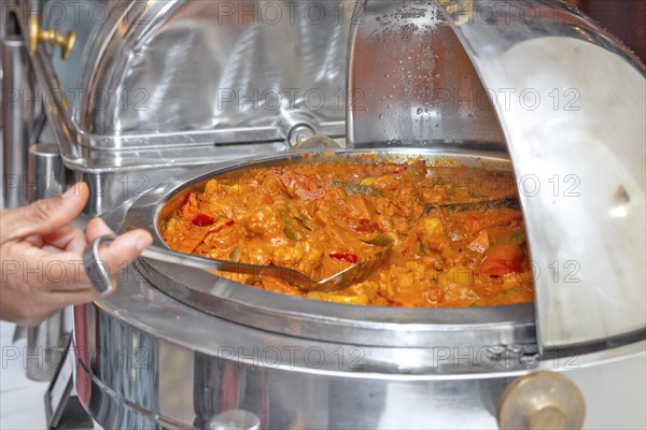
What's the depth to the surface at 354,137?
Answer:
Maybe 1.453 m.
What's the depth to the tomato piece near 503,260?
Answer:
Maybe 1.146 m.
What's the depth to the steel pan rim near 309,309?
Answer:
Maybe 0.982 m.
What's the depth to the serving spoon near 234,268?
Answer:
Maybe 1.065 m.
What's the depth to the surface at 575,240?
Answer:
Maybe 0.956 m.
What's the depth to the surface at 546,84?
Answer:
Maybe 0.981 m.
